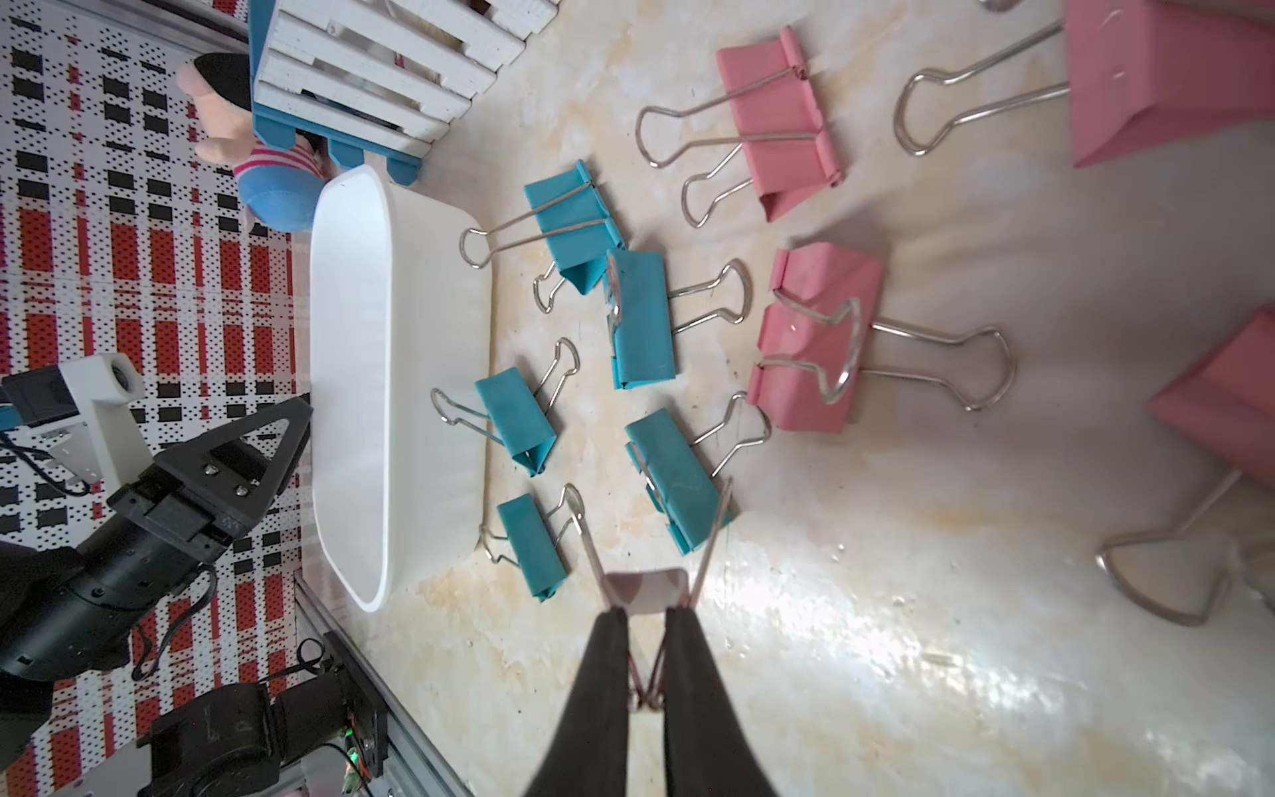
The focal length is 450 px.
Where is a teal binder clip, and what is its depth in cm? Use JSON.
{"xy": [524, 430], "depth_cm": 23.5}
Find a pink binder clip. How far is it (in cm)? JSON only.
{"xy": [825, 280], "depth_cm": 12.4}
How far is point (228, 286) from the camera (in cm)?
67.3
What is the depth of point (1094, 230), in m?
0.10
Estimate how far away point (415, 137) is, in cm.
32.3
